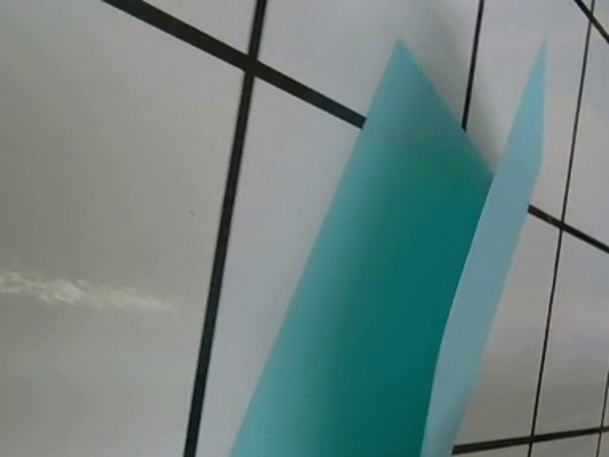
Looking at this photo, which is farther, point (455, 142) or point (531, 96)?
point (531, 96)

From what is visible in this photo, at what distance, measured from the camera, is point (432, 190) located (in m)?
0.214

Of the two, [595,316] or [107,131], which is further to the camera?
[595,316]

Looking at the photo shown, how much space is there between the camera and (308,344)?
171mm

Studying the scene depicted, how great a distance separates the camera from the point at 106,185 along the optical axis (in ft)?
0.410

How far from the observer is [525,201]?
0.266 meters

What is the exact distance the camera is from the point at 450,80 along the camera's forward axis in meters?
0.219

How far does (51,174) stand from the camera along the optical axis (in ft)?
0.384

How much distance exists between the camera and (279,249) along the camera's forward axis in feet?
0.530

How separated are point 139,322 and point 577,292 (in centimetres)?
25.3

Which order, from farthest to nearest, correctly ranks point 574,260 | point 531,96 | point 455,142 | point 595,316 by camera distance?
point 595,316, point 574,260, point 531,96, point 455,142

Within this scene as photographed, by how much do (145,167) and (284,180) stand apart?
0.041 meters

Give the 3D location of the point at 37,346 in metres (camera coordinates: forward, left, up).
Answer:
(0.115, 0.050, -0.022)

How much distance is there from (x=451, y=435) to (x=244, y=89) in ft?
0.499

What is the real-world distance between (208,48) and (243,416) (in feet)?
0.287

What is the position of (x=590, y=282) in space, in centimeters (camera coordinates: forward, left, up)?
(33.0, -14.8, -2.8)

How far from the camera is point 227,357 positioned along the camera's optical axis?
15.0 cm

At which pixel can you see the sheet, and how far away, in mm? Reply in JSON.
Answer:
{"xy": [385, 311], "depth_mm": 196}
